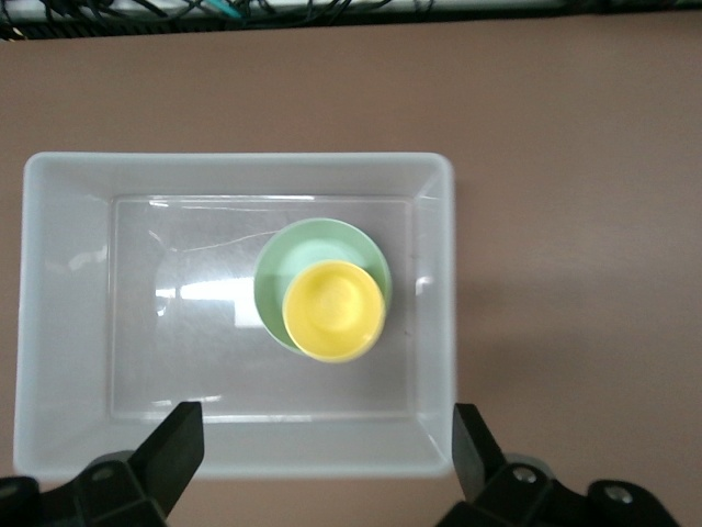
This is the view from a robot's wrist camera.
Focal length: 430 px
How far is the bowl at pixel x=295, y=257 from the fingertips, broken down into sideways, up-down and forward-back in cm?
left 4.7, up 5.1, forward 25.2

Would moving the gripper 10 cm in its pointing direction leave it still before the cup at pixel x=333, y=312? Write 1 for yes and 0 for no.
1

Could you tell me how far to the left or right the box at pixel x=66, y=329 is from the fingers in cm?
left 23.0

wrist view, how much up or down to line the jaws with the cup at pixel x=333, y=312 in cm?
up 0.8

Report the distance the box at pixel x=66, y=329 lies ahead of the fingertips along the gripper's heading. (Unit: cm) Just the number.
18.7

